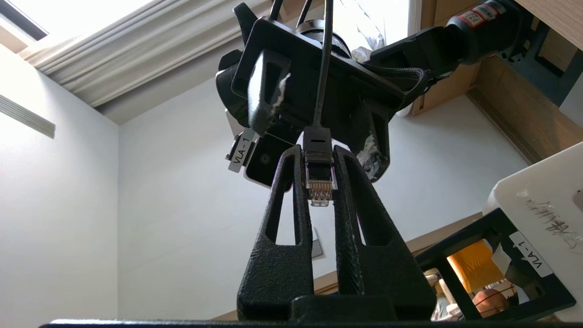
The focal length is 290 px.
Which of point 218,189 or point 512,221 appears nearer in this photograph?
point 512,221

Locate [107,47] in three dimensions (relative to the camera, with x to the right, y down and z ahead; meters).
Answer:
(-1.331, -0.843, 2.080)

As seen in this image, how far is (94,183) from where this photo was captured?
207.1cm

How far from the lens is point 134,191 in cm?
225.0

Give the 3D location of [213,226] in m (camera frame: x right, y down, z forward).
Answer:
(-0.538, 0.412, 1.978)

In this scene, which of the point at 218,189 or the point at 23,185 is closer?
the point at 23,185

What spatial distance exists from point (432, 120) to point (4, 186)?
2.491m

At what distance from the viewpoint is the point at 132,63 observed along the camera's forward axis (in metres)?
2.218

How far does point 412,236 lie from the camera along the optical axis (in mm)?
1767

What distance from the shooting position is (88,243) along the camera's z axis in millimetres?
1839

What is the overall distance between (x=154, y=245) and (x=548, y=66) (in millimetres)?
2174

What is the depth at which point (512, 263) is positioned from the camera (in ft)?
0.988

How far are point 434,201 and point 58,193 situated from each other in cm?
228.0

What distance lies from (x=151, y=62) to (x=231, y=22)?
0.702m

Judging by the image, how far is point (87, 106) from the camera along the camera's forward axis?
7.502 feet

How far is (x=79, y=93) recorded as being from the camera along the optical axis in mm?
2232

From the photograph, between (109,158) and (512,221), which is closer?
(512,221)
